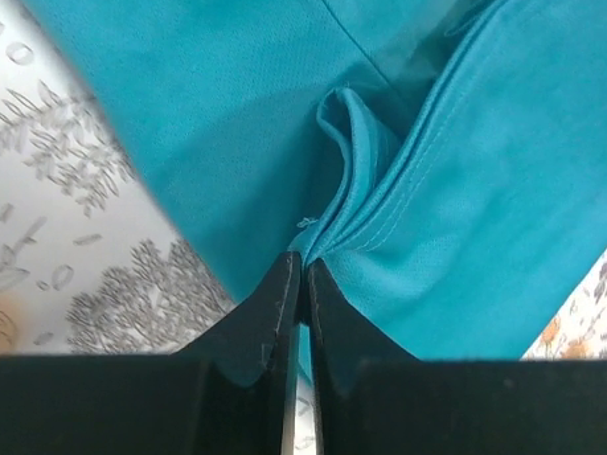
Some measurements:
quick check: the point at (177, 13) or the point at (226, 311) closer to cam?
point at (177, 13)
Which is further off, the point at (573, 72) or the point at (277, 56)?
point at (573, 72)
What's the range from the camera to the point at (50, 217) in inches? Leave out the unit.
6.8
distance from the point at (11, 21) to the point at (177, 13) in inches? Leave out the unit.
2.0
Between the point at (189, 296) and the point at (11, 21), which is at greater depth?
point at (189, 296)
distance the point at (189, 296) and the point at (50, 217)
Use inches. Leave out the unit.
2.3
